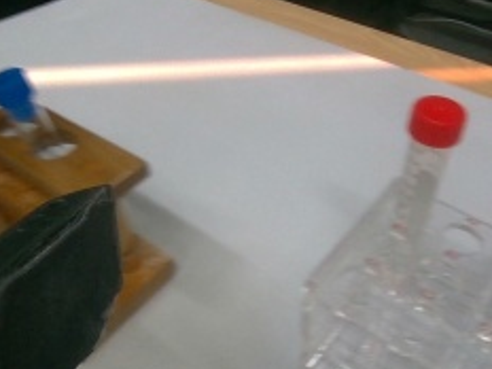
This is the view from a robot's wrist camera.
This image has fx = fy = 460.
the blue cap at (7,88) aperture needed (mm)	14
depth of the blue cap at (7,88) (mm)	190
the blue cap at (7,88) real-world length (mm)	21
